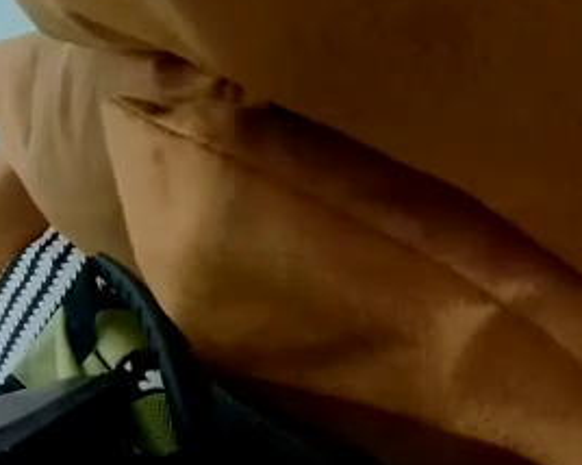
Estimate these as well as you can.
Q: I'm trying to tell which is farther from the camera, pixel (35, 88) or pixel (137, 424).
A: Pixel (35, 88)
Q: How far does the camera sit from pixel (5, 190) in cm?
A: 41 centimeters
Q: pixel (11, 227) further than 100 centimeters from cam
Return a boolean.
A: False
